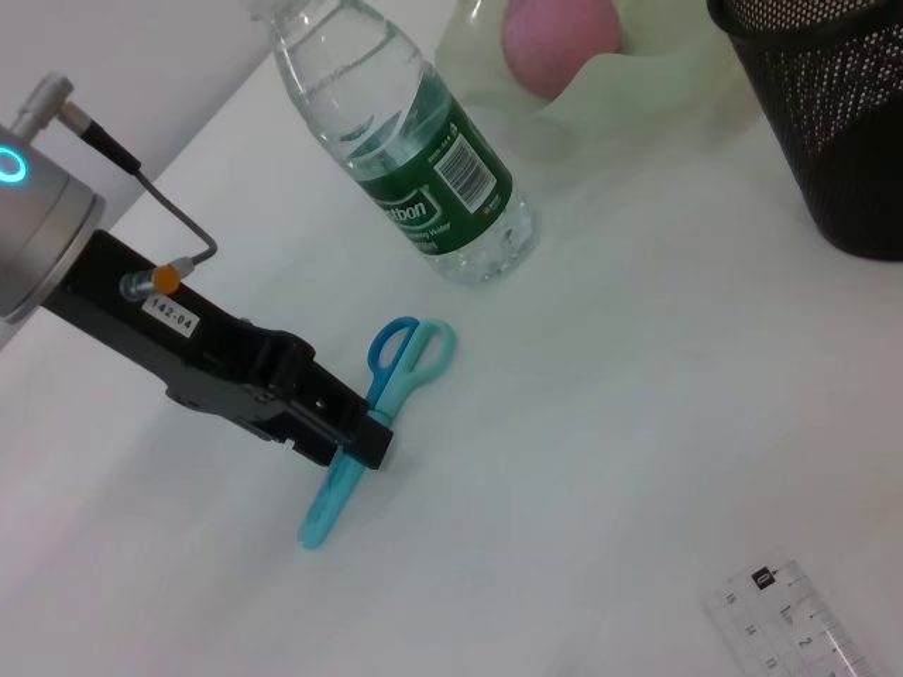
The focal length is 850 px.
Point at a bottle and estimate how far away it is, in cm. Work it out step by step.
Position in the image: (374, 102)
Edges: (340, 163), (445, 87)
Size in the image = √((445 - 340)² + (163 - 87)²) = 130 px
Physical size ≈ 5.6 cm
Depth = focal length · physical size / size in the image = 850 · 5.6 / 130 = 36.6 cm
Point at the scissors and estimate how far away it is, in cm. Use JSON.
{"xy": [397, 380], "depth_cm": 40.6}
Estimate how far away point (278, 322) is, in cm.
52.0
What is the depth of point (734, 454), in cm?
29.0
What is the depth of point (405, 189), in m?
0.376
